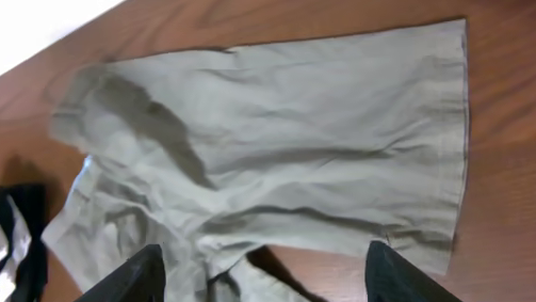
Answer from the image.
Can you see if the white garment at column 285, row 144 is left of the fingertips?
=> No.
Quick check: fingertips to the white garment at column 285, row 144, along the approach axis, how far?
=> 295 millimetres.
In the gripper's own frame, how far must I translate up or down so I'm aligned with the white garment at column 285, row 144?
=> 97 millimetres down.
